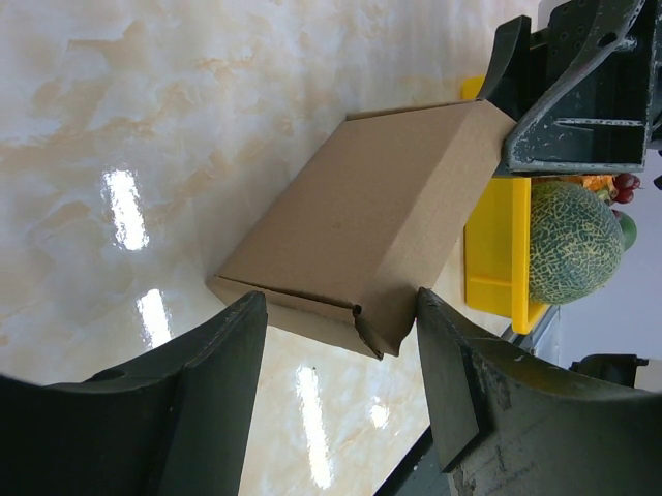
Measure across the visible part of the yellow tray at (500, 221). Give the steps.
Actual span ≈ 6.3 cm
Edges: (464, 262), (529, 253)
Span in pixels = √((529 − 464)² + (262 − 253)²) = 66 px
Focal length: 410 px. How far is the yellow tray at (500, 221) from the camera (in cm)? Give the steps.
Depth = focal length × actual span / span in pixels = 410 × 6.3 / 66 = 39.1 cm
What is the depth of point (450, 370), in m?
0.099
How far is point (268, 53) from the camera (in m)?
0.196
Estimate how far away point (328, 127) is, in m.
0.234
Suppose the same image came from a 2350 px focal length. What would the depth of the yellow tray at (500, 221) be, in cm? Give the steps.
Depth = focal length × actual span / span in pixels = 2350 × 6.3 / 66 = 224.3 cm
